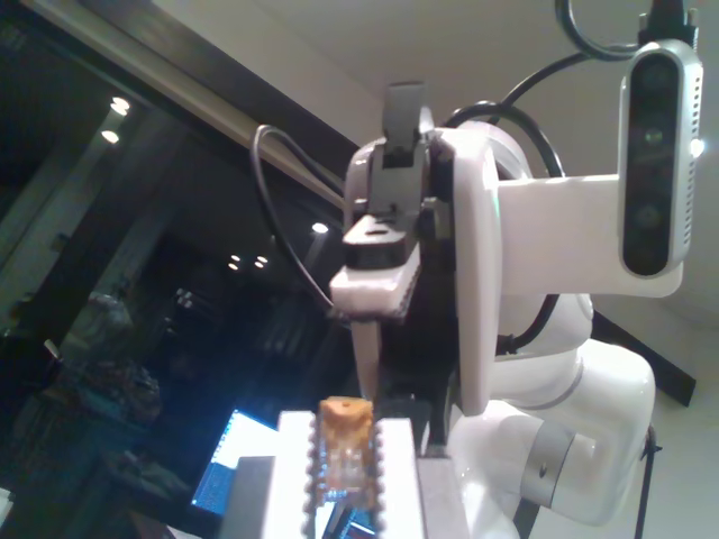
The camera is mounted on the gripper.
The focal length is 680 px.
- For this image, determine the depth of the spot at pixel 190,446.
- 2.88 meters
- Let me know how far beyond the spot at pixel 370,44 the spot at pixel 110,258 sits along the viewing direction.
- 0.61 meters
- Of the yellow boot at pixel 344,432 and the spot at pixel 20,472, which one is farther from the camera?
- The spot at pixel 20,472
- What's the depth to the spot at pixel 166,436?
- 2.84 meters
